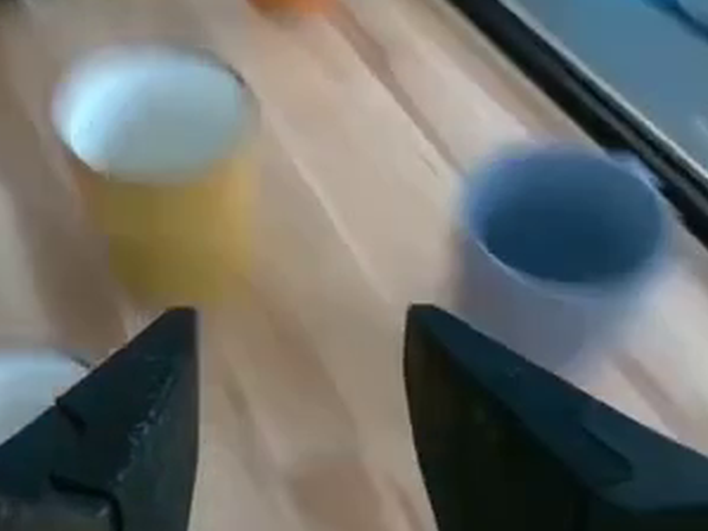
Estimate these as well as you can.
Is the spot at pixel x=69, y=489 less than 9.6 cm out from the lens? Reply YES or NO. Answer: YES.
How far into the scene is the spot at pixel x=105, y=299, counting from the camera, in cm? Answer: 41.9 cm.
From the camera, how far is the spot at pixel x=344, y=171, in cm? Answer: 49.5 cm.
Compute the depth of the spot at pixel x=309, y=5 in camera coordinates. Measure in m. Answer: 0.595 m.
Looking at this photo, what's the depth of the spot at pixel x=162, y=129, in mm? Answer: 364 mm.
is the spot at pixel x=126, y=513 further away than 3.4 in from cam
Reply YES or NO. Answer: NO.
